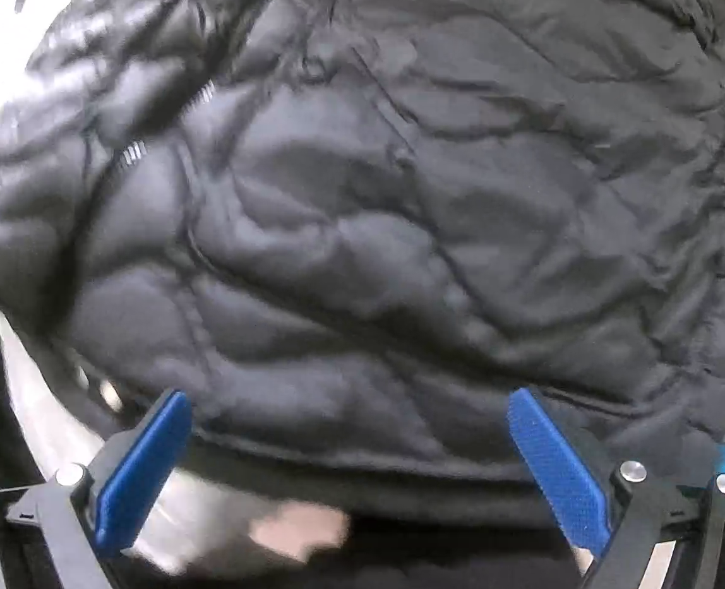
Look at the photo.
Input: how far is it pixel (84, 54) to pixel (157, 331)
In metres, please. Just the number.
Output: 0.29
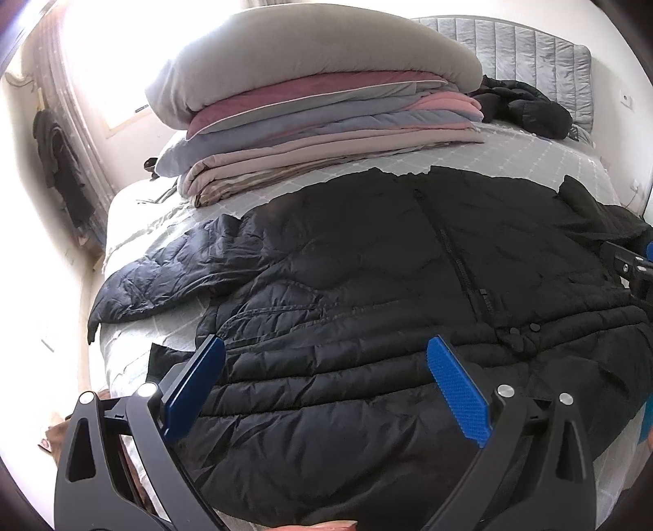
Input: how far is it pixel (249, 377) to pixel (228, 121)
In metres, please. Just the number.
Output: 0.54
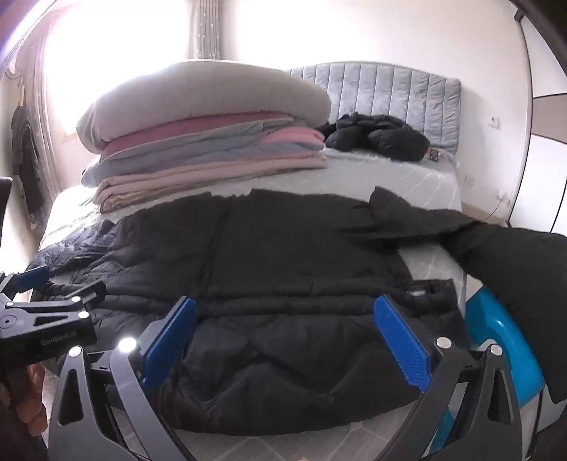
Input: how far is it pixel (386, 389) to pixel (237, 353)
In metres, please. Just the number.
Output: 0.17
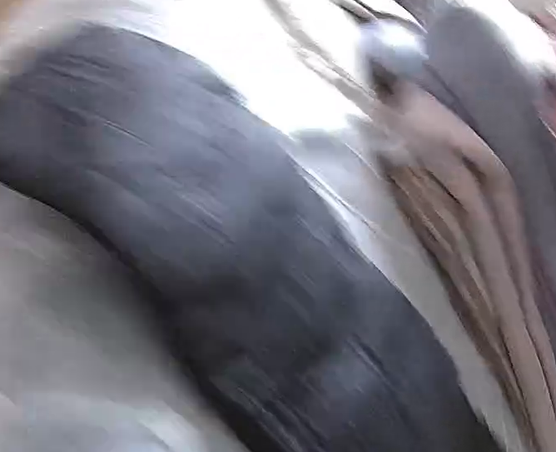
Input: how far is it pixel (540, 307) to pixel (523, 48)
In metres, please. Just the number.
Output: 0.29
